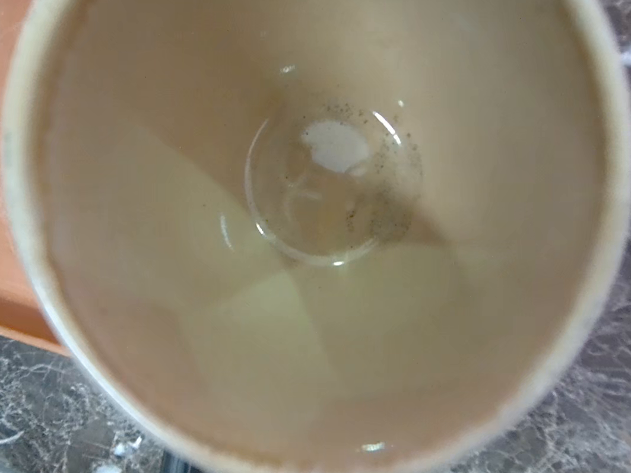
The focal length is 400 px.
### For my depth test, please say which of the spot at pixel (44, 292) and the spot at pixel (67, 371) is the farther object.
the spot at pixel (67, 371)

### I want to know how far the spot at pixel (67, 371) is from the spot at pixel (599, 368). Use m.
0.202m

### How far away does the spot at pixel (356, 445) sit from the point where this was shot? Use m.
0.064m

### For this image, determine the depth of the spot at pixel (599, 368). Use m.
0.148m

